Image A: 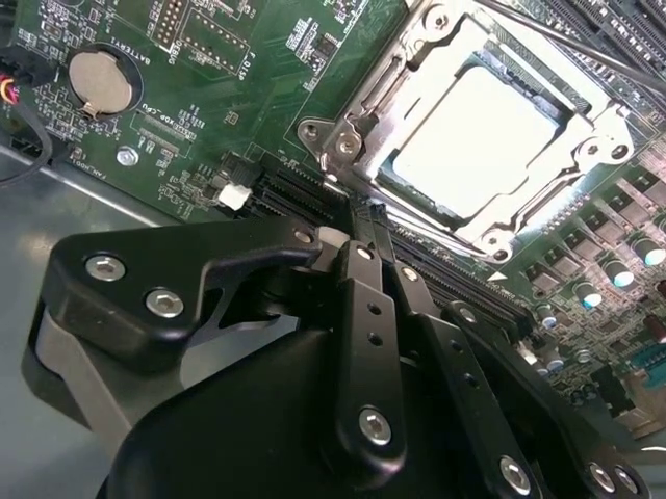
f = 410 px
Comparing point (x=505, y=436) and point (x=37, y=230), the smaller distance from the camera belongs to point (x=505, y=436).
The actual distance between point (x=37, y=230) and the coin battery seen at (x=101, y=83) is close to 5.4 cm.
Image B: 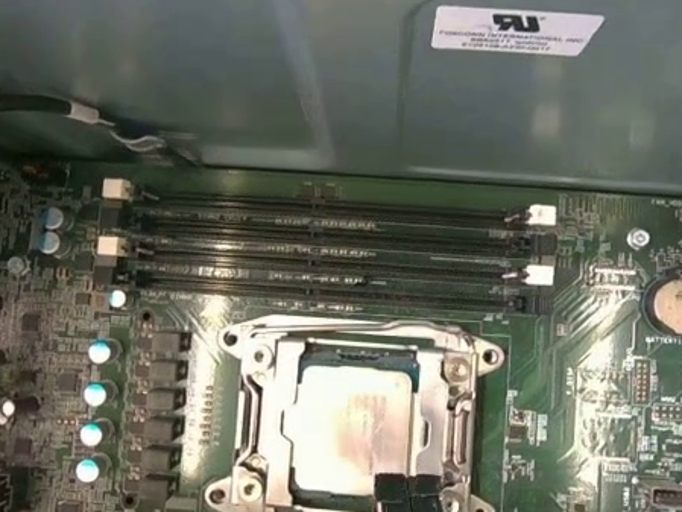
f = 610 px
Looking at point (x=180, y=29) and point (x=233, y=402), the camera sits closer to point (x=180, y=29).
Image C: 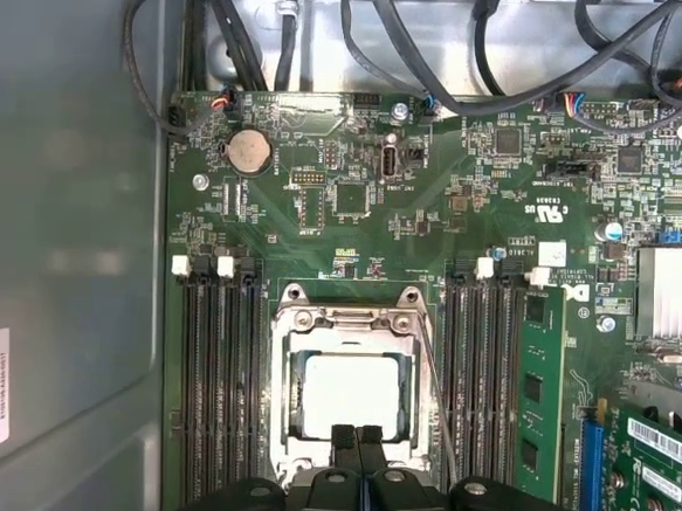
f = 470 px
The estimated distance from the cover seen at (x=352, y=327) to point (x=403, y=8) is 16.3 cm.
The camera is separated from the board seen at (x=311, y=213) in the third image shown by 22.2 cm.
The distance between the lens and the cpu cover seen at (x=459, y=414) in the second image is 20.7 cm.
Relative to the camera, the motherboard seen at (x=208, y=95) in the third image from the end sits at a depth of 13.9 cm.
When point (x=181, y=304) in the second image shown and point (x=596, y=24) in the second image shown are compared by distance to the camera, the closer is point (x=596, y=24) in the second image shown.
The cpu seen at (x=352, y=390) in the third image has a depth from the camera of 21.2 cm.
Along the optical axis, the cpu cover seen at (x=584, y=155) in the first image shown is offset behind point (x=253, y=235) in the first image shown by 3.8 cm.
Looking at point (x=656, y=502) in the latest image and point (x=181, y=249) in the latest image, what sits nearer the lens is point (x=656, y=502) in the latest image.
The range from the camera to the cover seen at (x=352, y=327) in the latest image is 21.5 cm.
